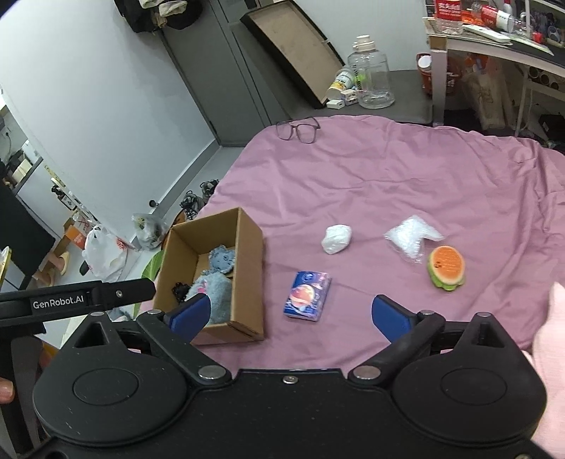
sensor-to-spot at (359, 304) distance	352 mm
lens-to-spot at (187, 291) distance	438 mm
the spot at (429, 359) distance from lens	56 mm
3D dist the spot at (429, 359) to the spot at (202, 383)	57 mm
the spot at (426, 196) compared to the spot at (334, 111), nearer	The spot at (426, 196)
camera depth of the spot at (352, 73)	822 mm
